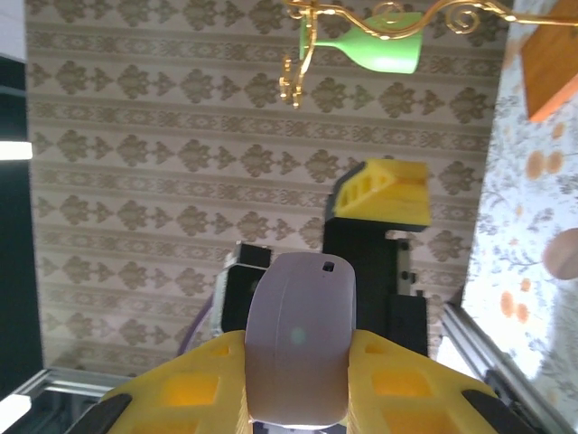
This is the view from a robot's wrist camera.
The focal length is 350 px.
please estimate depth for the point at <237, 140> Roughly 736 mm from the viewpoint.
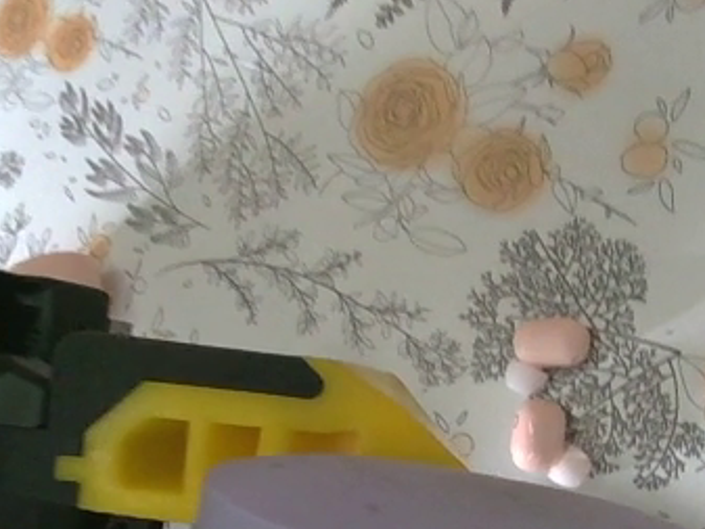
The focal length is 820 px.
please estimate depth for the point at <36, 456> Roughly 114 mm from the viewpoint.
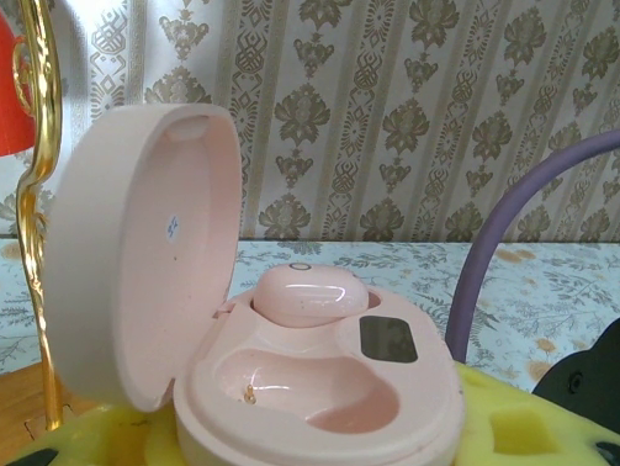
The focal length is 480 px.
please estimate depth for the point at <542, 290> Roughly 621 mm from the viewpoint.
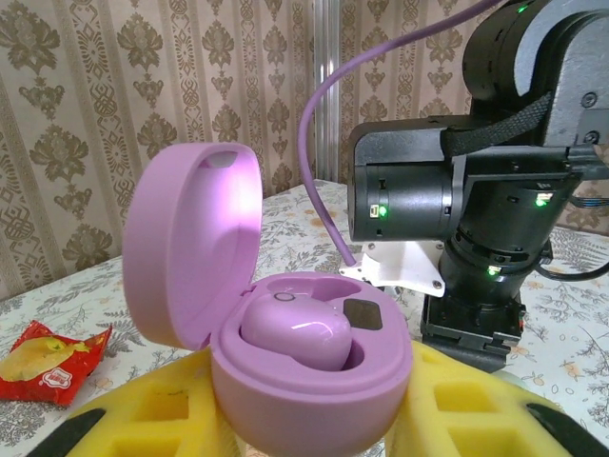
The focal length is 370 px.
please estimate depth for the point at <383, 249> Roughly 301 mm from the viewpoint.
